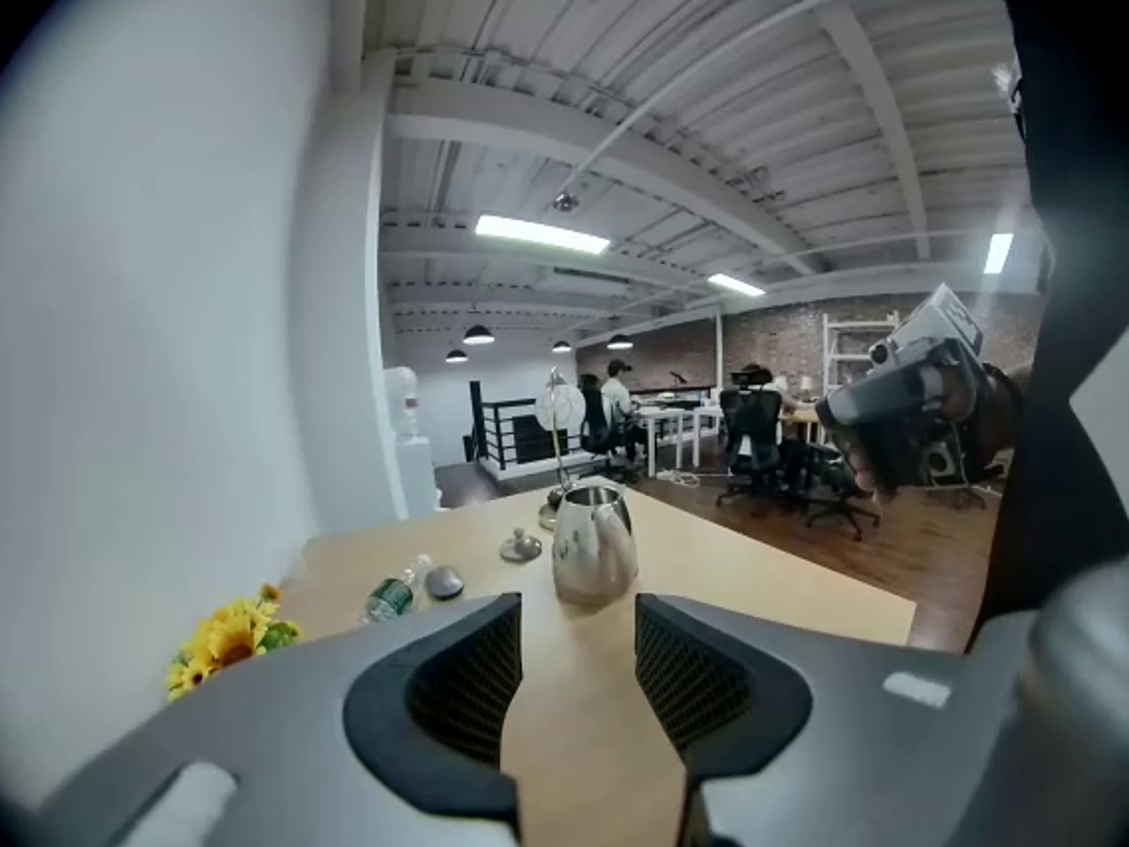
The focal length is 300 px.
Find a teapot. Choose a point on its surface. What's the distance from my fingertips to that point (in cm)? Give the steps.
Where the fingertips would meet: pixel (593, 596), depth ≈ 11.0 cm
Teapot: pixel (590, 548), depth ≈ 45.2 cm
Forward = object depth - fingertip depth = 45.2 - 11.0 = 34.2 cm
Right of the fingertips ≈ 1.9 cm
Down from the fingertips ≈ 8.6 cm
Distance = sqrt(forward^2 + right^2 + down^2) = sqrt(34.2^2 + 1.9^2 + 8.6^2) = 35.3 cm
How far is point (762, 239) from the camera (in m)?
2.389
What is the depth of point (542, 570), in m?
0.575
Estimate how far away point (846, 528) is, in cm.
181.6
